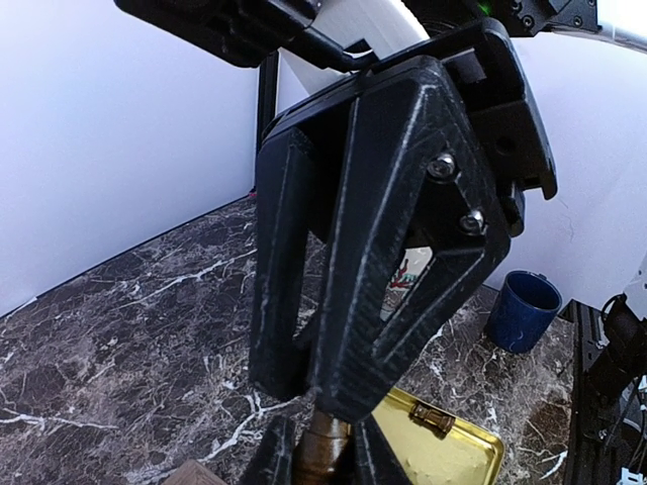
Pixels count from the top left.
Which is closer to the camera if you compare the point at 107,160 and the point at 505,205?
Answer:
the point at 505,205
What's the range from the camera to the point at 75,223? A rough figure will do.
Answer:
about 0.47 m
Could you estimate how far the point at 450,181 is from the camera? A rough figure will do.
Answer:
about 0.08 m
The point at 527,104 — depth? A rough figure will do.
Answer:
about 0.08 m
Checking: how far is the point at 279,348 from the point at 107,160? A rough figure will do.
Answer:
about 0.54 m
